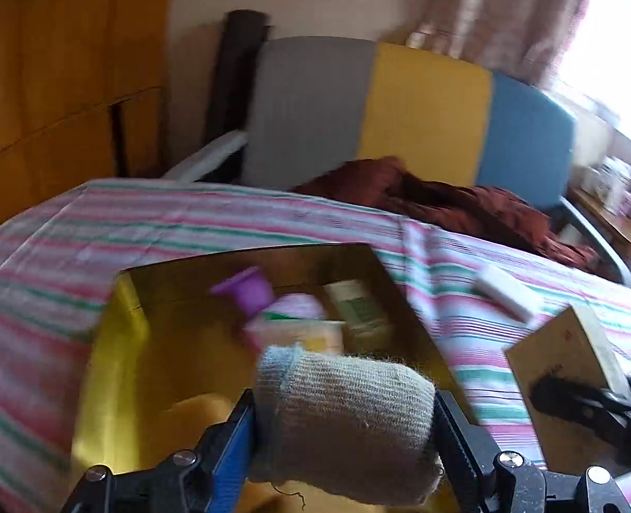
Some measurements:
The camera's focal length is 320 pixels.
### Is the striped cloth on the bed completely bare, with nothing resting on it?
No, several objects are resting on the striped cloth.

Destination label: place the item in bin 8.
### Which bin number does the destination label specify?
Bin 8

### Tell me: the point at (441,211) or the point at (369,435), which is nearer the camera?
The point at (369,435)

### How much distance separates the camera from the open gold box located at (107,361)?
22.8cm

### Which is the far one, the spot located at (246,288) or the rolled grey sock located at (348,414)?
The spot located at (246,288)

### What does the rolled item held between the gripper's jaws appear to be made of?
Knitted or woven fabric

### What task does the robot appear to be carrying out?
Moving a rolled fabric item into or out of a container

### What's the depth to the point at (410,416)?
8.9cm

